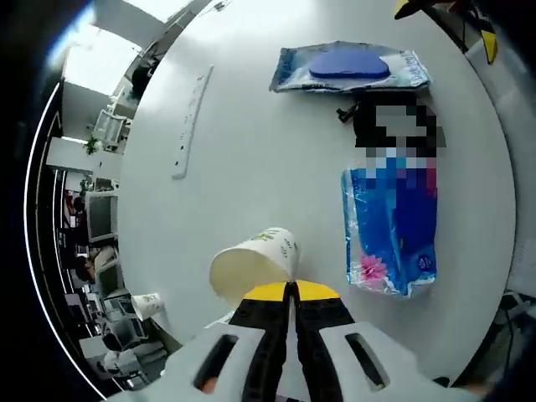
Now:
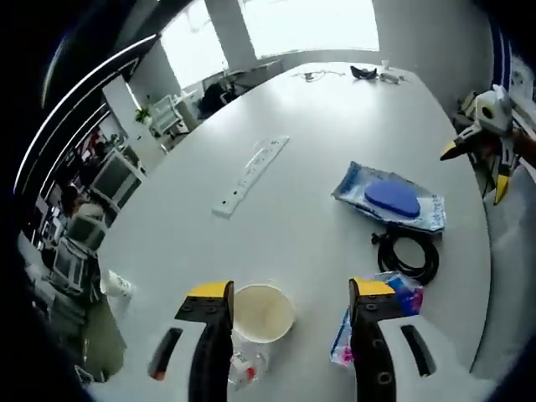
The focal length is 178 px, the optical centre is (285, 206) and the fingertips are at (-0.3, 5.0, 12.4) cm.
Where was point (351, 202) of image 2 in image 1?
[296, 87]
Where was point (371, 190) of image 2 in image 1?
[316, 66]
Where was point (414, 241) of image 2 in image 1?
[397, 107]
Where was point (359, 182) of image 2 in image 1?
[299, 64]
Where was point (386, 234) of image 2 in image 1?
[355, 105]
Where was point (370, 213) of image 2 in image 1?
[324, 89]
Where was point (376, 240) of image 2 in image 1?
[346, 117]
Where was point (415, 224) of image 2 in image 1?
[388, 83]
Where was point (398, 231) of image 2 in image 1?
[369, 99]
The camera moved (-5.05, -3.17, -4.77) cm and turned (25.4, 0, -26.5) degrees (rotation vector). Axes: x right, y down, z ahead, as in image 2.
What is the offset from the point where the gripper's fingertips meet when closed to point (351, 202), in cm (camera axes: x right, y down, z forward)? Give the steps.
In image 1: (296, 87)
Lens distortion: too large to triangulate
Estimated depth ≈ 28.5 cm
Right of the camera ≈ 11.2 cm
Down from the camera ≈ -0.6 cm
Offset = (right, down, depth) - fingertips = (11.2, -0.6, 28.5) - (-0.3, 5.0, 12.4) = (11.5, -5.6, 16.1) cm
Would closing now pinch that exact spot? no
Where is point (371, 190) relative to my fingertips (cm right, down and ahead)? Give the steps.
In image 1: (316, 66)
Lens distortion: too large to triangulate
Estimated depth ≈ 29.3 cm
Right of the camera ≈ 15.5 cm
Down from the camera ≈ -2.9 cm
Offset = (right, down, depth) - fingertips = (15.5, -2.9, 29.3) - (-0.3, 5.0, 12.4) = (15.8, -7.9, 16.9) cm
Would closing now pinch that exact spot? no
